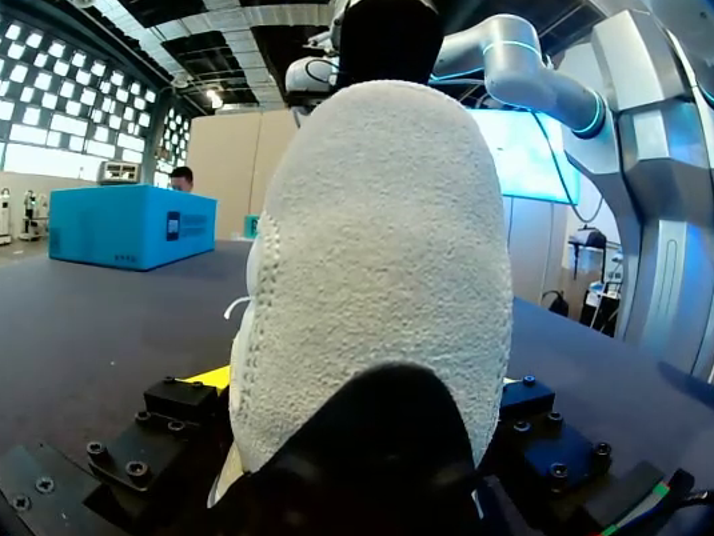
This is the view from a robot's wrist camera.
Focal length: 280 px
Of the spot at column 204, row 130 and the spot at column 439, row 264, the one nearer the lens is the spot at column 439, row 264.
From the lens, the spot at column 407, row 280 is about 0.060 m away.
The range from the camera to the shoe near column 381, row 279 is 0.060 m.
